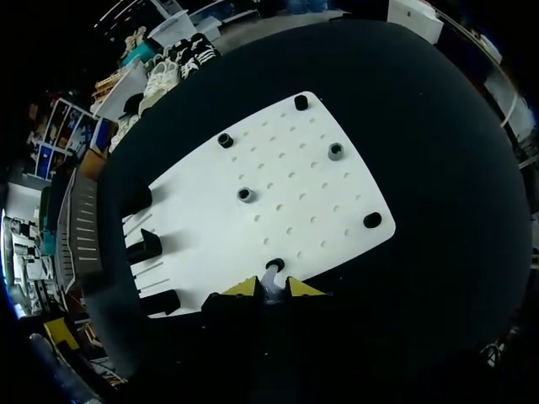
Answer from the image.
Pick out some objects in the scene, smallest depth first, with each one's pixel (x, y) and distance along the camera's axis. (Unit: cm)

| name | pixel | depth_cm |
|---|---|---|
| white perforated board | [291, 186] | 14.1 |
| white sneaker | [154, 89] | 51.5 |

